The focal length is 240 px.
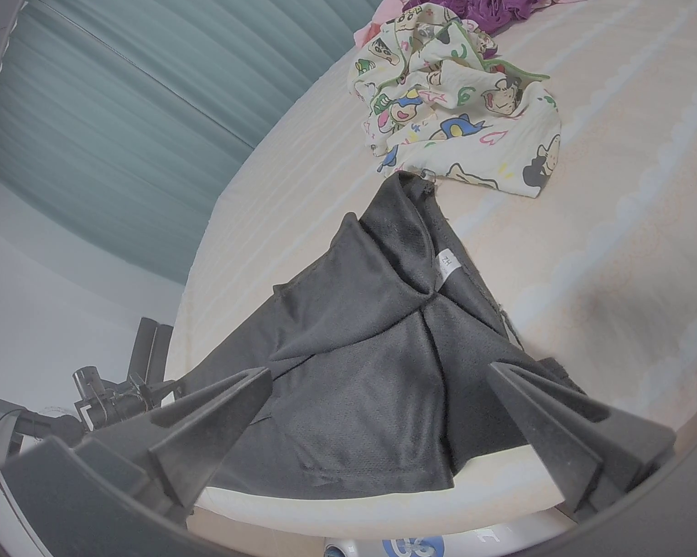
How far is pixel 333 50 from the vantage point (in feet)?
3.43

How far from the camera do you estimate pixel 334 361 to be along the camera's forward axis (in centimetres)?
18.1

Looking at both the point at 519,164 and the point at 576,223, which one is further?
the point at 519,164

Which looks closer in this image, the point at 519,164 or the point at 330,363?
the point at 519,164

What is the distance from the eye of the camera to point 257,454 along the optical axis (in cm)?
20.6

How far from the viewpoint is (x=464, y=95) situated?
143 mm

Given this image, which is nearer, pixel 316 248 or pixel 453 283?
pixel 453 283

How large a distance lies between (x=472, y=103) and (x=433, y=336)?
0.633ft

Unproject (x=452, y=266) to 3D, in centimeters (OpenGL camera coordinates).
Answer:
(6.8, 0.7, -14.5)

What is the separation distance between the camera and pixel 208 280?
2.071 feet

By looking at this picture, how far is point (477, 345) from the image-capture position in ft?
0.36

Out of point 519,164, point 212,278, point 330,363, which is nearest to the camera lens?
point 519,164

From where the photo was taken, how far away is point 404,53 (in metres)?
0.17

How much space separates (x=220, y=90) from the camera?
3.593 ft

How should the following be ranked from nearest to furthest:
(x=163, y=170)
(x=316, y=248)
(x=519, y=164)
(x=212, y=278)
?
(x=519, y=164) → (x=316, y=248) → (x=212, y=278) → (x=163, y=170)

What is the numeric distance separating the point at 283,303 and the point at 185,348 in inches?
20.98

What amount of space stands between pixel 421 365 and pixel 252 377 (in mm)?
92

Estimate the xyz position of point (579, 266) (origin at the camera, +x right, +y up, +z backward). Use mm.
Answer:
(126, 3, -94)

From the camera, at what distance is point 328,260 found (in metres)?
0.23

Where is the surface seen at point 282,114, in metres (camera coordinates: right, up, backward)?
(-0.453, 1.048, -1.305)

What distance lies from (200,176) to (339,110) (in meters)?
1.54

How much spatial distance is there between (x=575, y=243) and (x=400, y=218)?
12.6 cm

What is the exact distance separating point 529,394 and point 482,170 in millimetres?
146
